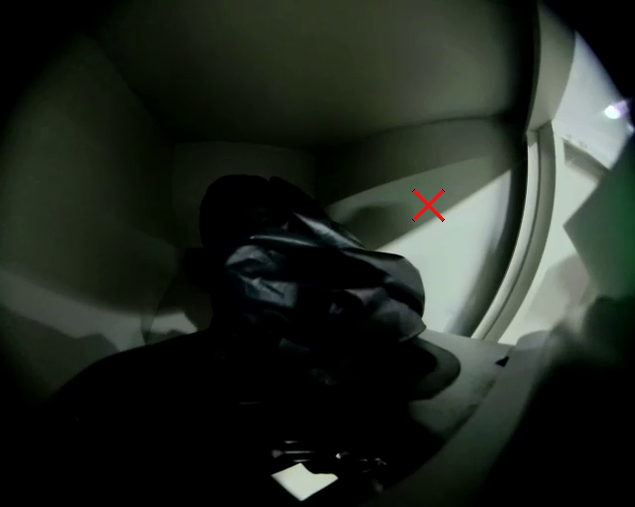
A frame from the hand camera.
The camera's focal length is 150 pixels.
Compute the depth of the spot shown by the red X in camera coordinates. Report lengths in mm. ~168 mm
